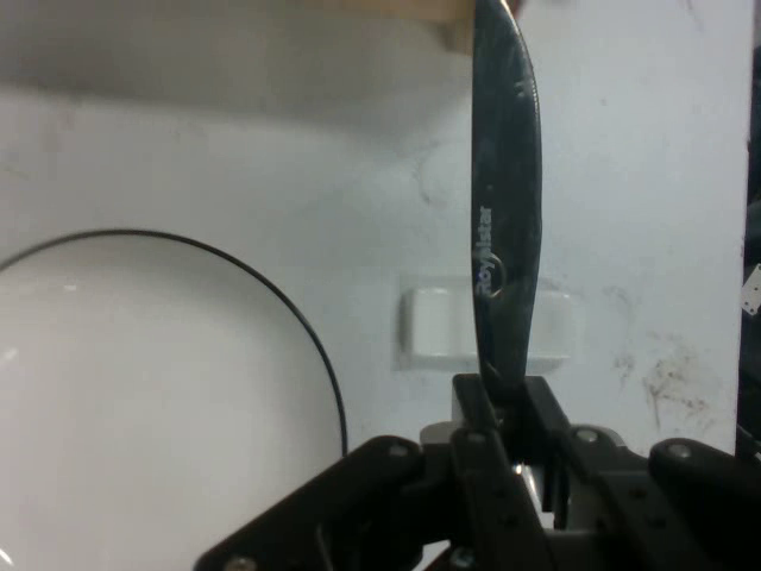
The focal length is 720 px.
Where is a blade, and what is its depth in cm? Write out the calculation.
Location: (505, 207)
Edge pixels: (472, 198), (540, 198)
Apparent size = 540 - 472 = 68 px
True size: about 1.6 cm
Depth = focal length * true size / apparent size = 720 * 1.6 / 68 = 16.9 cm
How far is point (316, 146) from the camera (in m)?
0.33
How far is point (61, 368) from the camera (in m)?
0.31
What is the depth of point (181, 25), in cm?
33.0
